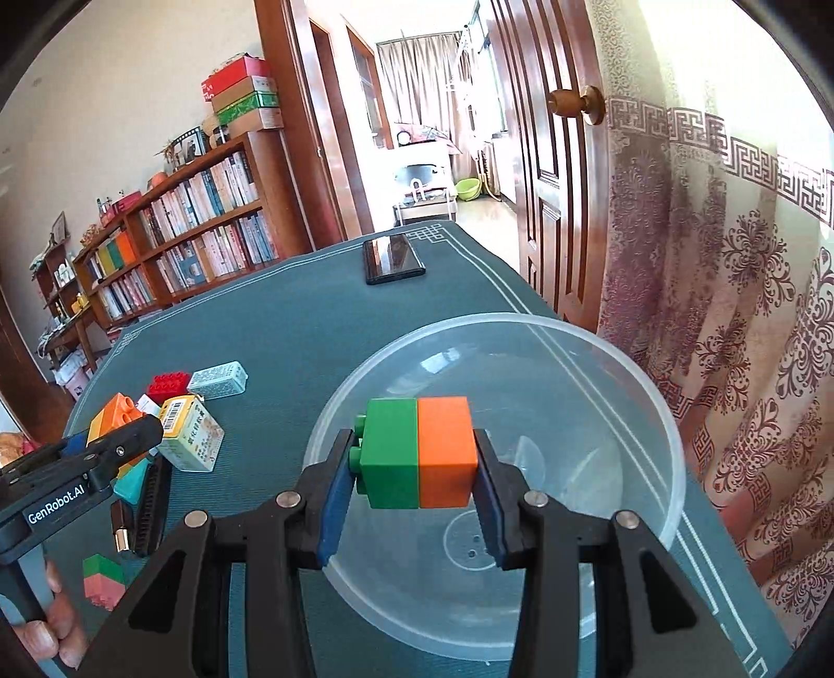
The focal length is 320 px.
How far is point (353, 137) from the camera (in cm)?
184.0
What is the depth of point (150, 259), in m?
1.099
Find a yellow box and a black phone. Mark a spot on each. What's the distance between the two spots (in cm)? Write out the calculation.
Yellow box: at (192, 436), depth ≈ 20.6 cm
Black phone: at (392, 257), depth ≈ 44.2 cm
Difference across the image ≈ 25.1 cm
Depth difference = 44.2 - 20.6 = 23.6 cm
Straight-line distance = √(difference across the image² + depth difference²) = √(25.1² + 23.6²) = 34.5 cm
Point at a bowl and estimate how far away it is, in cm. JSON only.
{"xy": [563, 406], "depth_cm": 21.0}
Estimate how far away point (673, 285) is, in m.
0.330
